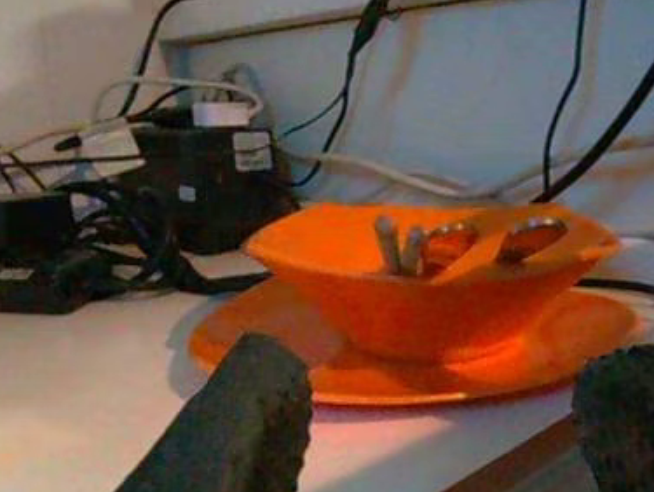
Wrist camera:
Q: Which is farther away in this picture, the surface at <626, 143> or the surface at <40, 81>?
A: the surface at <40, 81>
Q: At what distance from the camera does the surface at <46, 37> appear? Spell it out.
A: twenty-nine inches
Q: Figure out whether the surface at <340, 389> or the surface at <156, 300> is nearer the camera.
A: the surface at <340, 389>
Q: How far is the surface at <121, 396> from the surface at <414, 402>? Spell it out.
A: five inches
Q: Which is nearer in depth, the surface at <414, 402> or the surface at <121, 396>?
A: the surface at <414, 402>
